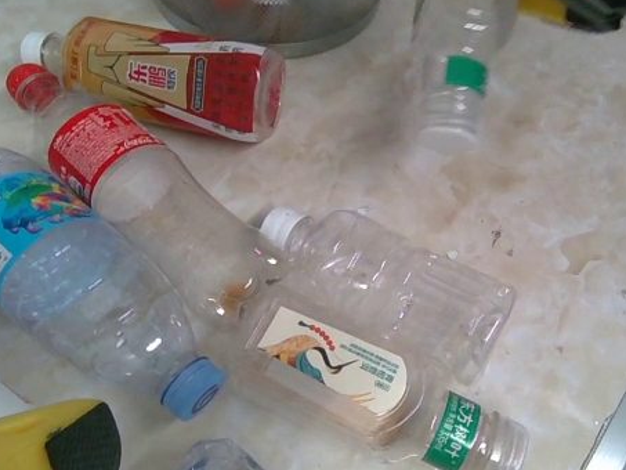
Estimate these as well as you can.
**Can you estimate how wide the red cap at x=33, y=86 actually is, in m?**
0.033 metres wide.

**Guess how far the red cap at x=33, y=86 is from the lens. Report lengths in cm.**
I'd say 36.8 centimetres.

